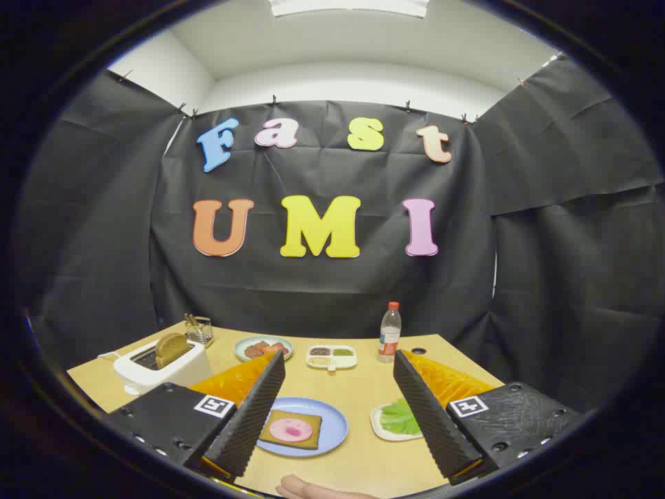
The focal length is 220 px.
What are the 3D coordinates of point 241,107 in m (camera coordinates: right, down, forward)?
(-0.578, -0.996, 0.998)

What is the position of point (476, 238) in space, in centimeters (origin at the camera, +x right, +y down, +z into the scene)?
(72.1, -6.6, 95.0)

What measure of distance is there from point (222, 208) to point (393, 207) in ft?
2.691

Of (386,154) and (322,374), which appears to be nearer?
(322,374)

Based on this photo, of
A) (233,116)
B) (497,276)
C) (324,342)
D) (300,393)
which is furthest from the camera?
(233,116)

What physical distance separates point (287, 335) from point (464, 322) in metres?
0.871

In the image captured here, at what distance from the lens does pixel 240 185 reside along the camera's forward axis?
98.5cm

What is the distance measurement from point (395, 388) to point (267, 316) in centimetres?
66.4

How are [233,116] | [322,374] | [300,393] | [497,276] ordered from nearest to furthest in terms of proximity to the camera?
[300,393] < [322,374] < [497,276] < [233,116]

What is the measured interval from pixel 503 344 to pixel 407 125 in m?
1.442

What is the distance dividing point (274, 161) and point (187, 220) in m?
0.547

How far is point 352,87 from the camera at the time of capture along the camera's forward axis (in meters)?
1.026

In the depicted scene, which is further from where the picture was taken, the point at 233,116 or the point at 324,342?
the point at 233,116

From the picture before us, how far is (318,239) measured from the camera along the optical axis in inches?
39.18

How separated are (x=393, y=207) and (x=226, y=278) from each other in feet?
2.849

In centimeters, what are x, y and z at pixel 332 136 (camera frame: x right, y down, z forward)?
(-0.9, -67.2, 101.6)

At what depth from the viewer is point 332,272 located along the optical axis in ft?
3.226

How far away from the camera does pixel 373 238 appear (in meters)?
1.002

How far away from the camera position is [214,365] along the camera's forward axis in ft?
1.708

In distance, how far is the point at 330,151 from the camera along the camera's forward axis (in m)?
1.016

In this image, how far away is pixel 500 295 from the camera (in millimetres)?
854

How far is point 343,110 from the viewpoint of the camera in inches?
40.14

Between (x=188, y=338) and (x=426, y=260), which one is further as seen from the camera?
(x=426, y=260)
